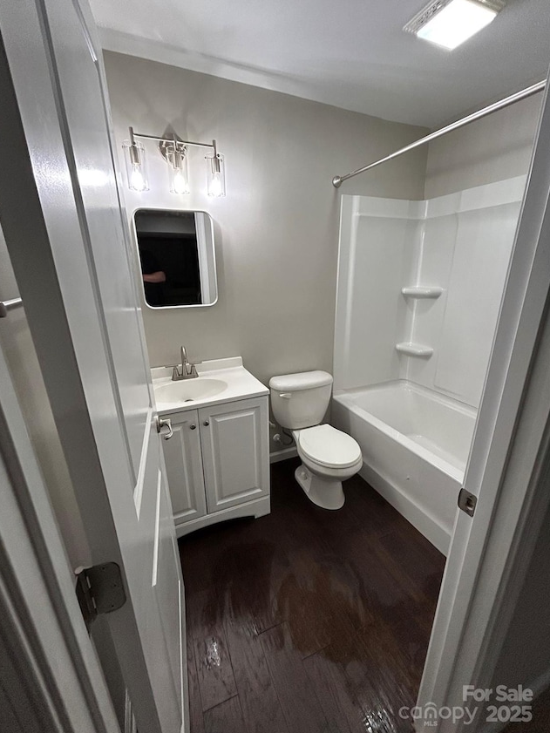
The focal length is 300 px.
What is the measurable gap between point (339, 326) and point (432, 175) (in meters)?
1.32

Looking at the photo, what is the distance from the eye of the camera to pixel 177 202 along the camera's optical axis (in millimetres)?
1640

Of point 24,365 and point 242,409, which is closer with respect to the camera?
point 24,365

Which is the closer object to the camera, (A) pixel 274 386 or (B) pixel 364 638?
(B) pixel 364 638

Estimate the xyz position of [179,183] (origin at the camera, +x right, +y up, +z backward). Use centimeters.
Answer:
(-51, 97, -157)

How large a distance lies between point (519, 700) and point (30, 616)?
1.46 m

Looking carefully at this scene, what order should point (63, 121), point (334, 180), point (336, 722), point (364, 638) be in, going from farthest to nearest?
point (334, 180) > point (364, 638) > point (336, 722) > point (63, 121)

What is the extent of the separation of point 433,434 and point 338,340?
3.45 ft

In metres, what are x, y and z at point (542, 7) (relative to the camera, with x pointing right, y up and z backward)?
(1.04, 1.40, -1.16)

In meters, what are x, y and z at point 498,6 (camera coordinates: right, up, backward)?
(0.87, 1.41, -1.16)

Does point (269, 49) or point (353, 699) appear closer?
point (353, 699)

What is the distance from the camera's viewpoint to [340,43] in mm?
1347

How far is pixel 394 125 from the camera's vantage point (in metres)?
2.04

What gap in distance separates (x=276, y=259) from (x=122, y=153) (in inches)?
38.2

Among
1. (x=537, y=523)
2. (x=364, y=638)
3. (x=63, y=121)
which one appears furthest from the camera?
(x=364, y=638)

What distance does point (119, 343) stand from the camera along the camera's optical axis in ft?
2.04

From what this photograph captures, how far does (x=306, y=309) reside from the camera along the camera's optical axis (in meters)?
2.13

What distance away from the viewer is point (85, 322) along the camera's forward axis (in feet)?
1.33

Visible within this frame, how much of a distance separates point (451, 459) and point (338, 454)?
975 millimetres

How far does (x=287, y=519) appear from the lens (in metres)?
1.82

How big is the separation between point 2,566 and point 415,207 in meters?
2.77

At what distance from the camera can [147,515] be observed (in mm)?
681

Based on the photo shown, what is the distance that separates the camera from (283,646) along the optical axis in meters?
1.22
